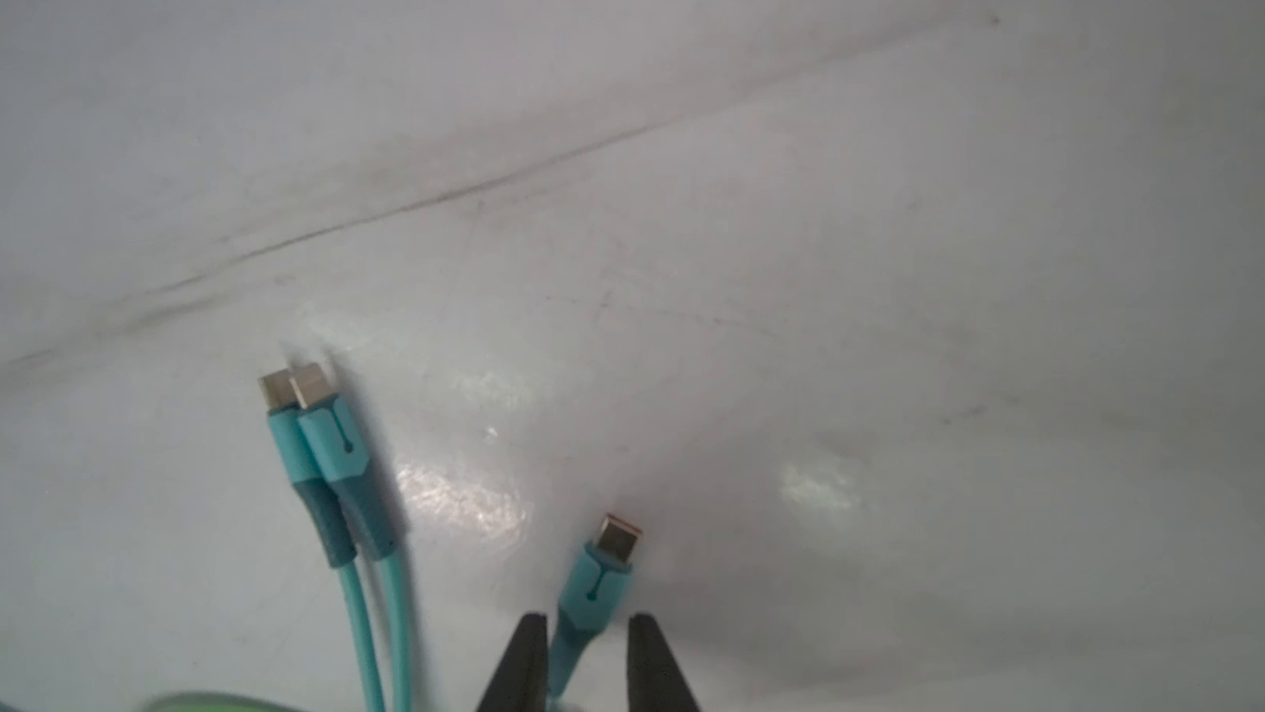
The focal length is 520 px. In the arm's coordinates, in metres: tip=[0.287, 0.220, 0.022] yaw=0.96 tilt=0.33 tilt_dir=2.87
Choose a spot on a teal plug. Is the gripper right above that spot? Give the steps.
Teal plug: pixel (599, 577)
Spot straight below the gripper: (595, 619)
Offset right in the image: about 0.001 m
Offset up in the image: about 0.009 m
Image right, in the arm's axes = (cos(yaw), sin(yaw)) = (cos(0.96), sin(0.96)) = (0.574, 0.819)
Image up, in the arm's axes = (-sin(yaw), cos(yaw)) = (-0.819, 0.574)
Move = offset right * image right + offset up * image up = 0.001 * (0.574, 0.819) + 0.009 * (-0.819, 0.574) = (-0.007, 0.006) m
New position = tip + move = (0.287, 0.220) + (-0.007, 0.006) = (0.280, 0.226) m
Distance to move = sqrt((-0.007)^2 + 0.006^2) = 0.009 m
Lined up (within 0.02 m)? 0.009 < 0.02, so yes
